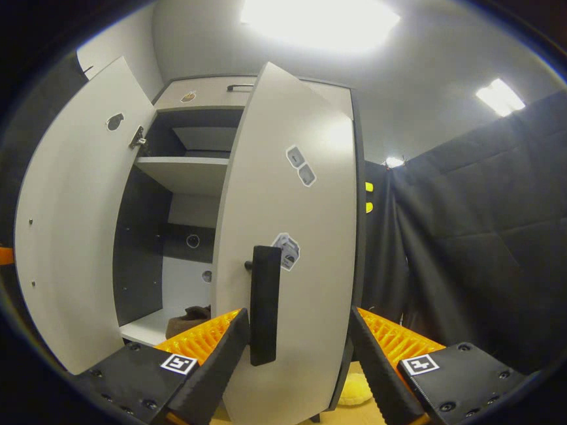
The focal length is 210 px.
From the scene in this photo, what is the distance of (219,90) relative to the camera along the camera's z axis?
0.469m

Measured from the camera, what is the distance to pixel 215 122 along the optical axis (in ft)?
1.678

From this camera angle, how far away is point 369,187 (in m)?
1.267

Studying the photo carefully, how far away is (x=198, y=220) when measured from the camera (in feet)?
2.124

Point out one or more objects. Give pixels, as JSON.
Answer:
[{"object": "brown shoe", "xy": [191, 318]}, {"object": "yellow plush", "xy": [353, 389]}]

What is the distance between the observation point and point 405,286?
990 millimetres

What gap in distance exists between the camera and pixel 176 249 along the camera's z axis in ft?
2.019

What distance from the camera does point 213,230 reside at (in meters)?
0.644

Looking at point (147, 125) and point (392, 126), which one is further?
point (392, 126)

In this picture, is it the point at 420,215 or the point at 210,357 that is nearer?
the point at 210,357

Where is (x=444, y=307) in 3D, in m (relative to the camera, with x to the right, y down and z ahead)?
(0.781, 0.521, 0.686)

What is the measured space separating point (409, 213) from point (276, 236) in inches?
44.68

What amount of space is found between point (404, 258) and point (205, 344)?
4.132 ft

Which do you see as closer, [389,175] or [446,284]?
[446,284]

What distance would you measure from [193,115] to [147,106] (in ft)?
0.468

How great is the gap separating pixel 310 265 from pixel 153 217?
501mm

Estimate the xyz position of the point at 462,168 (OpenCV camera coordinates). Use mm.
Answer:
(870, -270, 719)

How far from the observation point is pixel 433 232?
88.8 centimetres
